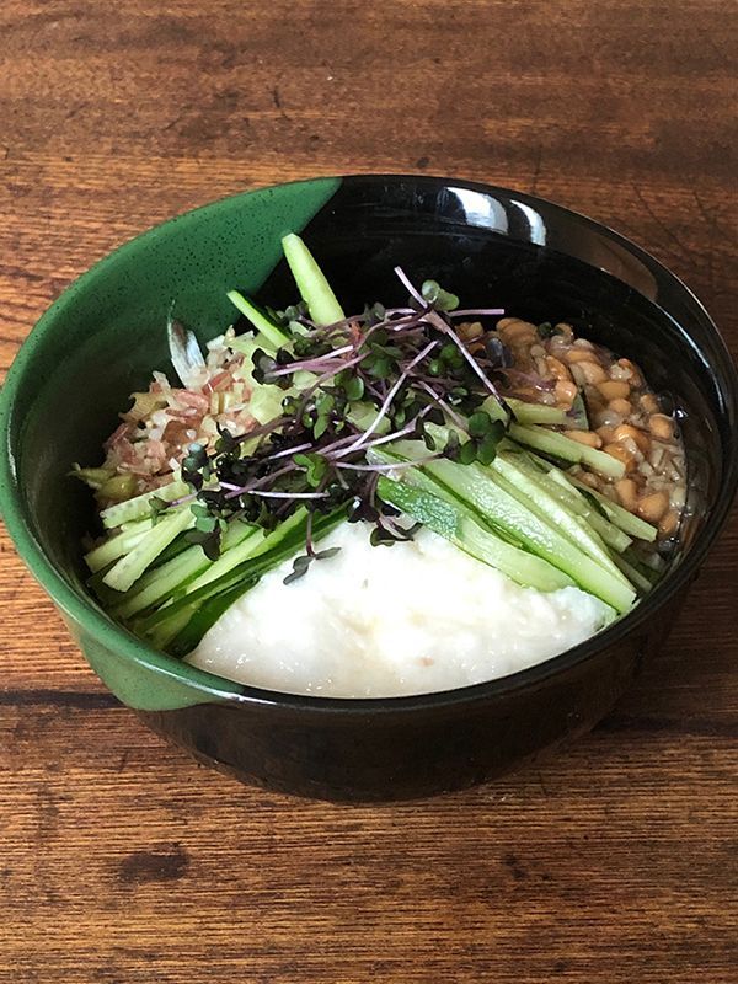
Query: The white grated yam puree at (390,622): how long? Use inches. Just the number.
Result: 3.6
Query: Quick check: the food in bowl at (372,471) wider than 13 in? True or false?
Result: false
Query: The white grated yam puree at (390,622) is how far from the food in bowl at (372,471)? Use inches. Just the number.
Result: 1.5
